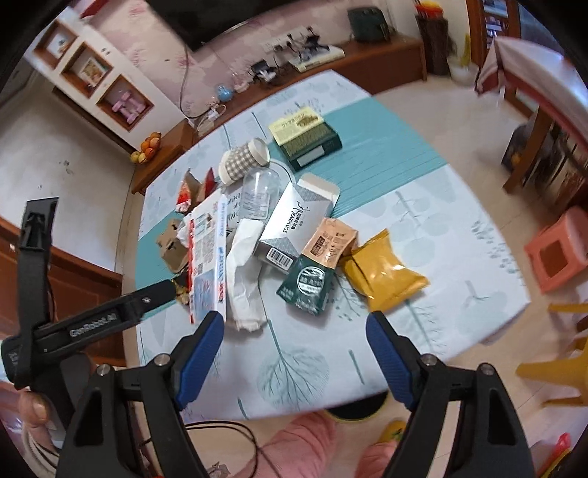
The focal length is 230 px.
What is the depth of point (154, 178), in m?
1.143
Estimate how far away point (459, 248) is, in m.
0.213
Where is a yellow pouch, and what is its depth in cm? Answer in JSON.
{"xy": [372, 267], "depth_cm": 21.8}
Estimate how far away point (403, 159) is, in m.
0.281
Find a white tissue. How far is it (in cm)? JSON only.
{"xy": [246, 306], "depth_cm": 25.4}
